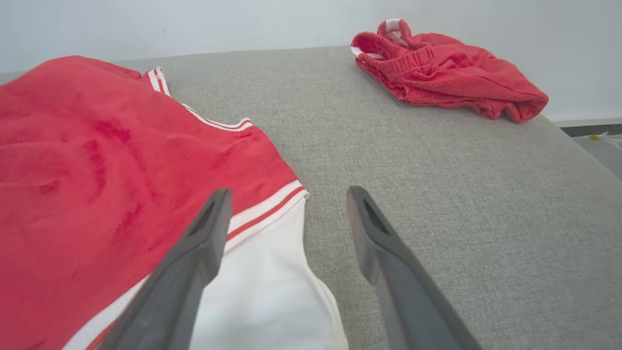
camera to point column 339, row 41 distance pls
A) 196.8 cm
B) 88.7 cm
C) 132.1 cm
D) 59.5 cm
D
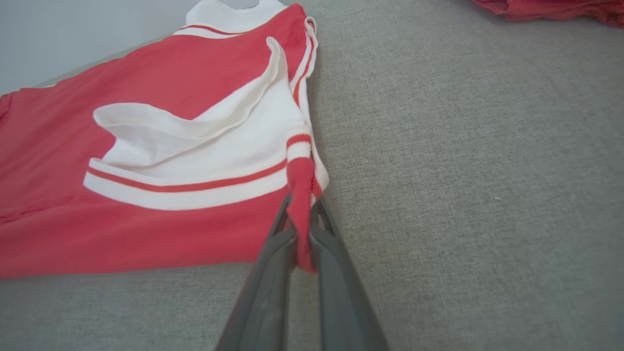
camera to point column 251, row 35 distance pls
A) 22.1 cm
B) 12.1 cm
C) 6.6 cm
A
